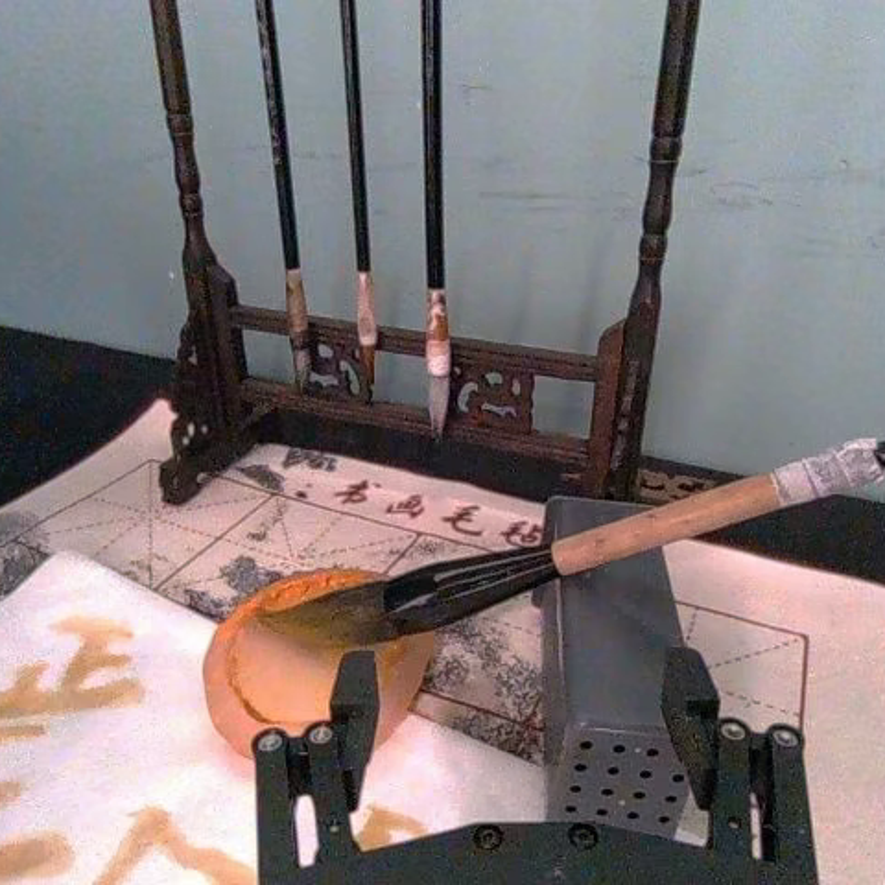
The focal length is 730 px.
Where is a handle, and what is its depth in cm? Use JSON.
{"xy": [850, 465], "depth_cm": 22.6}
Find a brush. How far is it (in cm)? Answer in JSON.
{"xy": [428, 598], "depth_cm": 28.3}
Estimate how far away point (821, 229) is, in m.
0.393
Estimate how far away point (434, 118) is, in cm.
31.7
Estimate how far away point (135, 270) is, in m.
0.611
